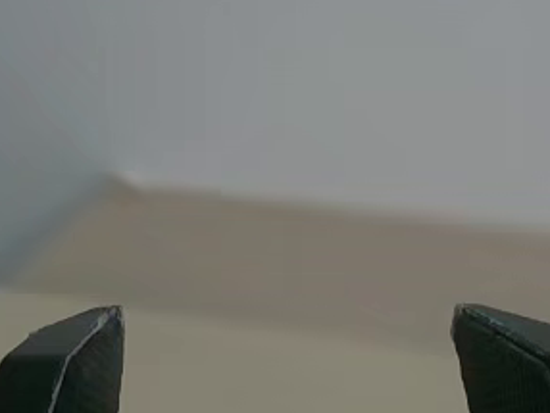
**How far away from the viewer does the spot at column 460, row 315 sit? I need it in centimeters.**
It's roughly 10.4 centimetres from the lens.

**The spot at column 116, row 364 and the spot at column 47, row 369: which one is nearer to the camera?**
The spot at column 47, row 369 is in front.

**Let me know the depth of the spot at column 462, row 323. I need it in centimeters.**
That's 10.3 centimetres.

